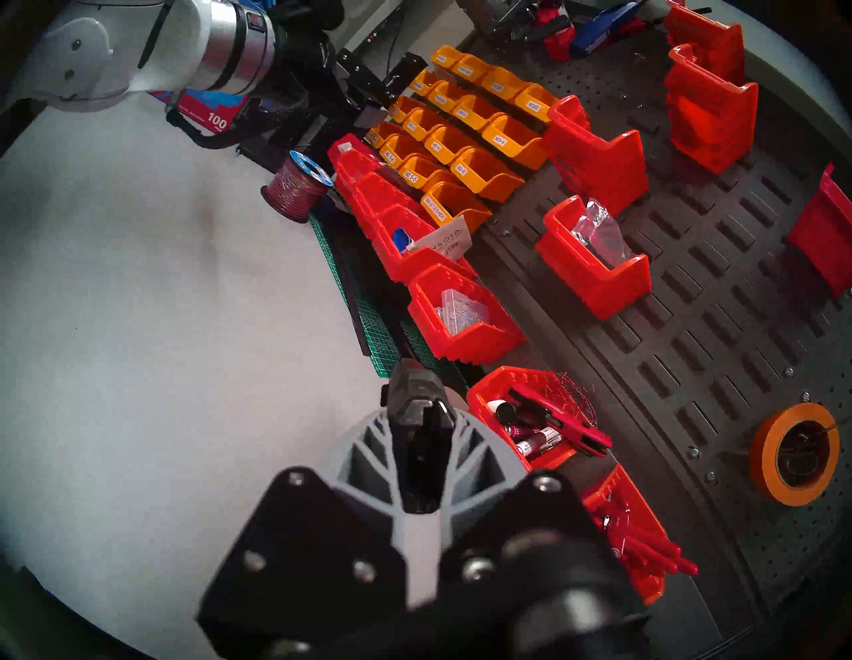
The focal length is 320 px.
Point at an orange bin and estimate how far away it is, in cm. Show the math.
Position in the image: (477, 168)
Edges: (460, 155), (510, 195)
Span in the image = √((510 − 460)² + (195 − 155)²) = 64 px
Physical span ≈ 11.2 cm
Depth = focal length × physical span / span in the image = 320 × 11.2 / 64 = 56.0 cm
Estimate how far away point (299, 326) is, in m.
0.37
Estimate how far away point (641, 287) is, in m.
0.36
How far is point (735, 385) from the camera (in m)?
0.32
